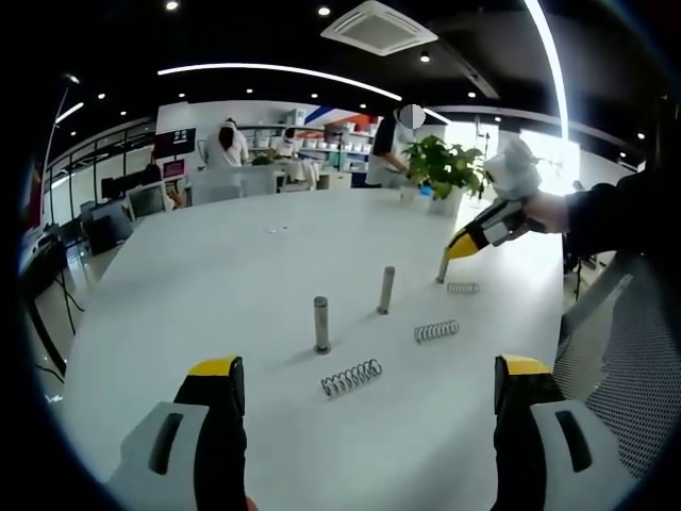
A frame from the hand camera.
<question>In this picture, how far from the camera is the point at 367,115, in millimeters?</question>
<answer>Around 4070 mm.</answer>
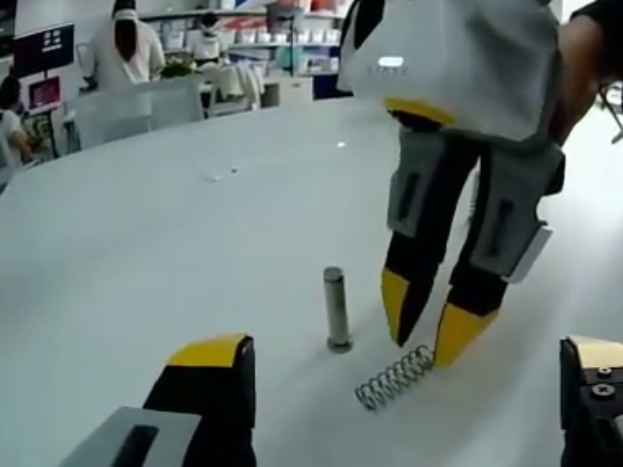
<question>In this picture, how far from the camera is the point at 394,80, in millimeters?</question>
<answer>Around 98 mm.</answer>
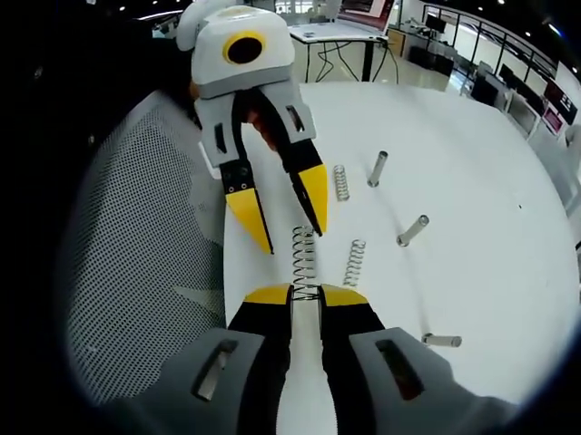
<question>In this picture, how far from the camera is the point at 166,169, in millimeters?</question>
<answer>Around 193 mm.</answer>
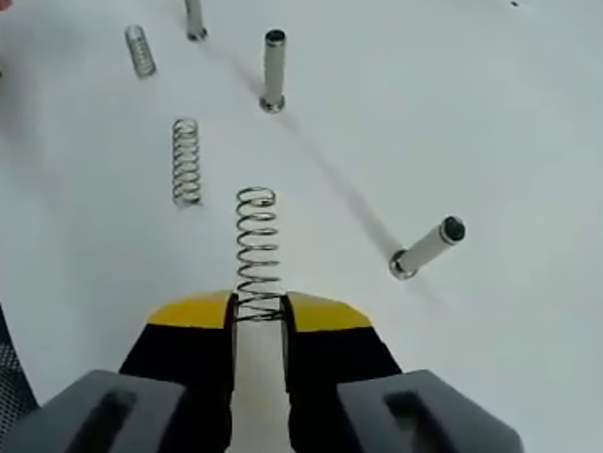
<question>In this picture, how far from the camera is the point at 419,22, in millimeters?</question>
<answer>Around 296 mm.</answer>
